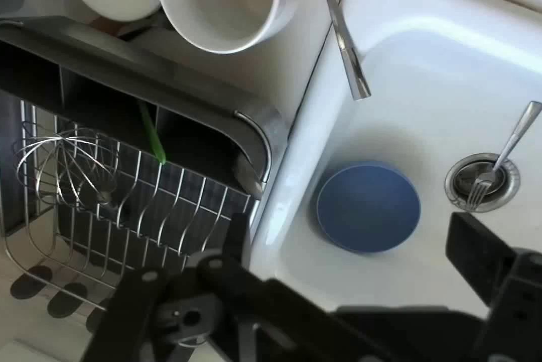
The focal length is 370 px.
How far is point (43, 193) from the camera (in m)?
0.52
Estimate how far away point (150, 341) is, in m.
0.09
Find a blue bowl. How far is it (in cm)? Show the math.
Position in the image: (368, 208)
Opposite edges: (312, 207), (420, 207)
Span in pixels = 420 - 312 = 108 px
Real span: about 17.5 cm
Depth = focal length * real span / span in pixels = 370 * 17.5 / 108 = 60.0 cm
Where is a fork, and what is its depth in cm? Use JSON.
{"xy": [511, 138], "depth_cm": 57.3}
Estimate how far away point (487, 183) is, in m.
0.62
